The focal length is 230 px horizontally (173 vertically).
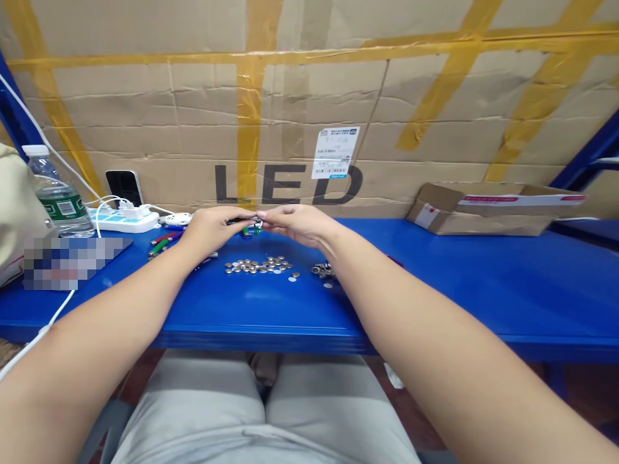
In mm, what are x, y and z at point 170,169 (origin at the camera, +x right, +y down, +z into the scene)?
(-301, -188, 453)

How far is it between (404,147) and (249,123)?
31.6 centimetres

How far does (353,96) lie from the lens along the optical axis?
1.522 ft

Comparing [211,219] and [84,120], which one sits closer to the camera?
[211,219]

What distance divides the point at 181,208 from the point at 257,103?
334 millimetres

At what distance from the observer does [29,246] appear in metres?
0.25

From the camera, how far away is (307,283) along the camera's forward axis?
13.71 inches

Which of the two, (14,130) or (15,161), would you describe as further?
(14,130)

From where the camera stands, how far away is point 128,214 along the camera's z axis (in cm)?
39.9

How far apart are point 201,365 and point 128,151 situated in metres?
0.59

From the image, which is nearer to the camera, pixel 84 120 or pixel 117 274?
pixel 117 274

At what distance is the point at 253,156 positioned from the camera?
489mm

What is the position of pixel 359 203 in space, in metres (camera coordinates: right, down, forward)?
(0.109, -0.091, 0.623)

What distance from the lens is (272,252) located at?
1.322ft

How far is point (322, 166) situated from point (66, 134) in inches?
21.62

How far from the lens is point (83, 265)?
0.36m

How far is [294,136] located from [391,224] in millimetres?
369

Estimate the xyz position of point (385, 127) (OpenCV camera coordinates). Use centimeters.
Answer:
(13.4, -26.2, 51.7)

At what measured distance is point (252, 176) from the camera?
1.689ft

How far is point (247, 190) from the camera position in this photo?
531 mm

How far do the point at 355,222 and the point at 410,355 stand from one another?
484mm
